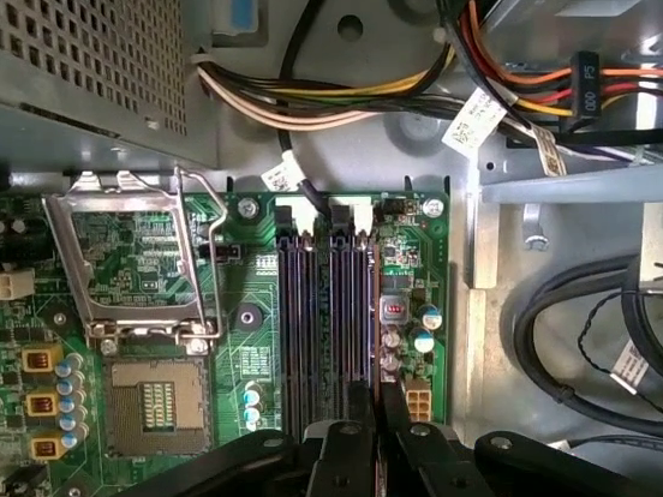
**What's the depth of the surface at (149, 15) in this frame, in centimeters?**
12.5 centimeters

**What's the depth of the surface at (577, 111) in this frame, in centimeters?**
15.7 centimeters

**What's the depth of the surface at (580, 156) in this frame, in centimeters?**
18.5 centimeters

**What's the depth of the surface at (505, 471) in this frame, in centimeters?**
10.0 centimeters

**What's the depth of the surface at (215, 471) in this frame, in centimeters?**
9.5 centimeters

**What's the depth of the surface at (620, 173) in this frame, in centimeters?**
9.6 centimeters

